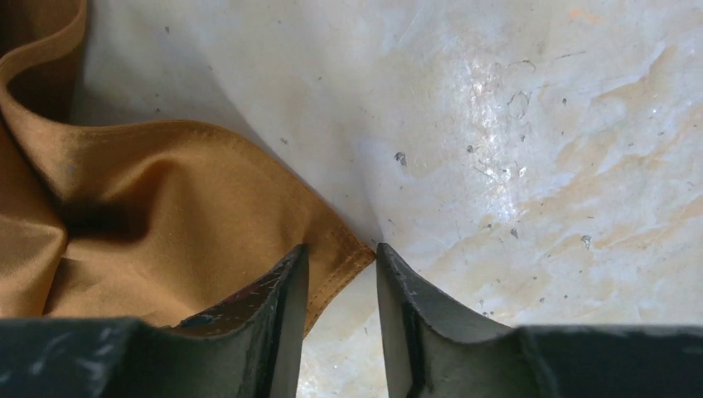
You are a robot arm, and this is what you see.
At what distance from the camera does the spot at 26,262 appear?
132 millimetres
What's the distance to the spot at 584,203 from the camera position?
140 millimetres
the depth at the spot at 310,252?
148 millimetres
